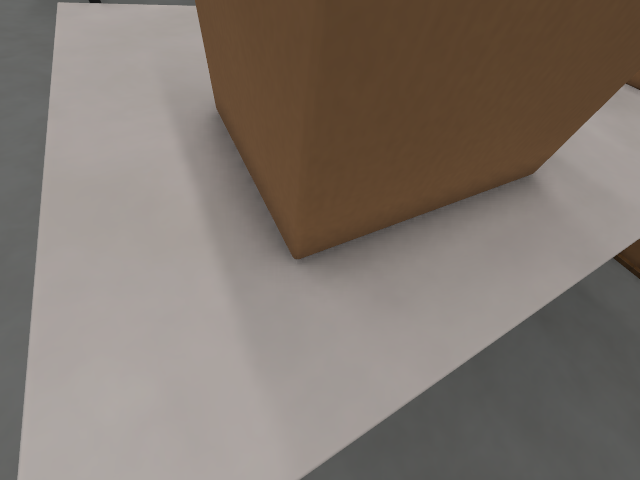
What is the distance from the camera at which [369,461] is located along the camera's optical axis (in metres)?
0.756

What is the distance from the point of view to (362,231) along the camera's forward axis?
230mm

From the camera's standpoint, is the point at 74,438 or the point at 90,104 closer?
the point at 74,438

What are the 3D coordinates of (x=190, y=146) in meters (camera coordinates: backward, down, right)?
(-0.285, -0.104, -0.145)

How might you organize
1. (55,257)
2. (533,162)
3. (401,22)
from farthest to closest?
(533,162), (55,257), (401,22)

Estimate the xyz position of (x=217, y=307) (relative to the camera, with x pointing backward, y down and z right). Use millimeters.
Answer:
(-186, 49, -75)

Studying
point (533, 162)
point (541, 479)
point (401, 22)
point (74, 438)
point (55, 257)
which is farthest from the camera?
point (541, 479)

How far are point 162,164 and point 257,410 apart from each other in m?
0.245

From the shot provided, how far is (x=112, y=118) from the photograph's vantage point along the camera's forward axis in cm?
29.6

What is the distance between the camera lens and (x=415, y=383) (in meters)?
0.174

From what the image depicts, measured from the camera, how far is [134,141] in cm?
27.8

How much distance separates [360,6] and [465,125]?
0.122 m

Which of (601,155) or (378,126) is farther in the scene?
(601,155)

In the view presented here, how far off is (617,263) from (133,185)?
2110 mm

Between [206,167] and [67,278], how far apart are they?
0.486ft

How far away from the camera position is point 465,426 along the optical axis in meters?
0.840

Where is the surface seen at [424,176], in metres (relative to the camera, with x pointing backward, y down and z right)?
(-0.204, -0.051, 0.084)

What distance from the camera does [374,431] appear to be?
799 millimetres

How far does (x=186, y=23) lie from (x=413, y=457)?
123.7 centimetres

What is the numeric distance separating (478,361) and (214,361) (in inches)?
43.83

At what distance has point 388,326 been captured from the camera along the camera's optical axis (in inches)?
7.67

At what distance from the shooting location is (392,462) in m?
0.761

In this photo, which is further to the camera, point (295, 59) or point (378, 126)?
point (378, 126)
